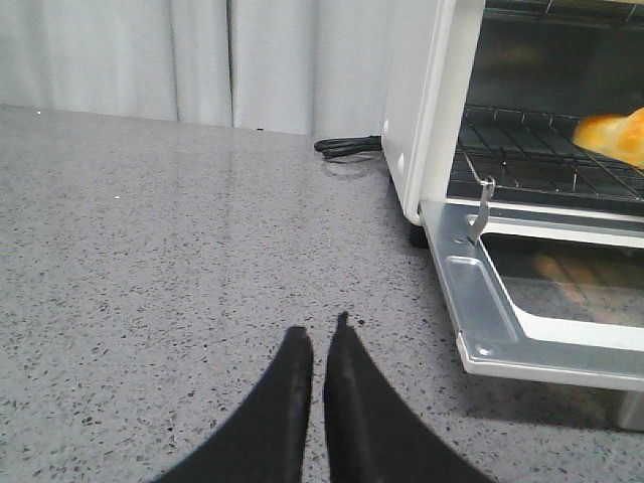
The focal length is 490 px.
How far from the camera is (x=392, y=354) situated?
252mm

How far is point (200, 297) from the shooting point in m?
0.284

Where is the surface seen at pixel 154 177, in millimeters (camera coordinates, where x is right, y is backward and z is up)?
(-155, -458, 40)

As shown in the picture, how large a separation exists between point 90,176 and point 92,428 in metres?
0.302

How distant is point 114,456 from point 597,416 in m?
0.204

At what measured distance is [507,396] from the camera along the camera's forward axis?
23.2 centimetres

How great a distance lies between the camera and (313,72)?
632mm

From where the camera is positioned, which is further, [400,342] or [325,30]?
[325,30]

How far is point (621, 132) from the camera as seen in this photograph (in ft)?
1.078

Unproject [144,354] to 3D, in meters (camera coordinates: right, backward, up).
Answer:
(-0.084, -0.236, -0.063)

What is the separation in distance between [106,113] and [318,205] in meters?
0.380

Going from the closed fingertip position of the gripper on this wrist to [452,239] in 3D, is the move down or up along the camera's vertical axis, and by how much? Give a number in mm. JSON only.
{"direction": "up", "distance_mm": 22}

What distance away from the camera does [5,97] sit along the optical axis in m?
0.654

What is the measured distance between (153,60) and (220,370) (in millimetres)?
501

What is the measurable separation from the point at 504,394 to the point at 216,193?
0.289 meters

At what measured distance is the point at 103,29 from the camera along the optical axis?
2.002ft

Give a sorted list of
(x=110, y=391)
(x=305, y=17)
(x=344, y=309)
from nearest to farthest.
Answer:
1. (x=110, y=391)
2. (x=344, y=309)
3. (x=305, y=17)

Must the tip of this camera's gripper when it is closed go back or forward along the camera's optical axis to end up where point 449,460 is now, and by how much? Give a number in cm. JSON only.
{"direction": "back", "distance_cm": 5.1}

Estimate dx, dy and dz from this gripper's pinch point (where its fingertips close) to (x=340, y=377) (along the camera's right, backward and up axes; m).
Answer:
(0.004, 0.028, 0.005)

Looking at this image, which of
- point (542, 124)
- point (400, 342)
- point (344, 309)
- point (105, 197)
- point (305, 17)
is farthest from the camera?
point (305, 17)

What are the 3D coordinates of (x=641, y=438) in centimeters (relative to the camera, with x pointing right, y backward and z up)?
(13.7, -21.4, -9.3)

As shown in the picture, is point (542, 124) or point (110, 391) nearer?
point (110, 391)

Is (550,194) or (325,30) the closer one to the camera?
(550,194)

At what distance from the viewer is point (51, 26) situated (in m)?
0.614

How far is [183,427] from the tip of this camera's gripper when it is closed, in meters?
0.111

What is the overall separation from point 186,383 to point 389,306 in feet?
0.409

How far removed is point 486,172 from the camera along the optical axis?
0.473m
